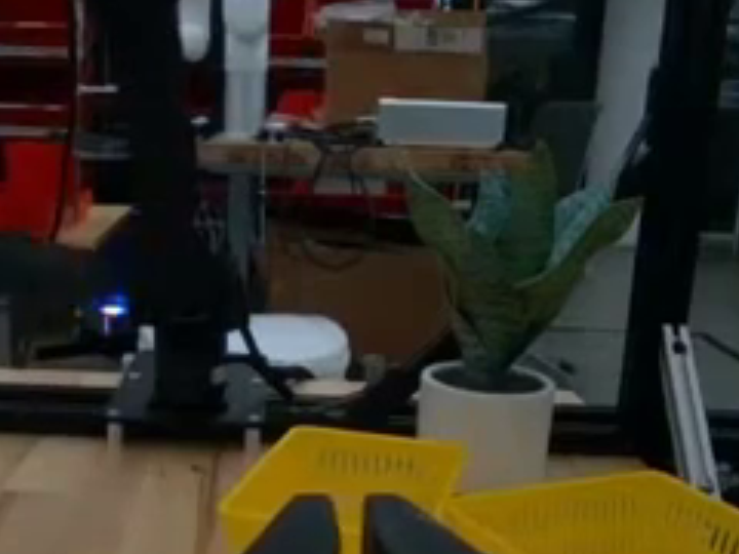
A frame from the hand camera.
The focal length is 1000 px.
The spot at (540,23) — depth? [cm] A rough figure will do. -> 489
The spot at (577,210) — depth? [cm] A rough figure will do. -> 71
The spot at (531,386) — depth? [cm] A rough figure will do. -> 74
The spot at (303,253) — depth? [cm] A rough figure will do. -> 251
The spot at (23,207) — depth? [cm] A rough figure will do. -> 220
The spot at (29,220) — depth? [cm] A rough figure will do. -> 221
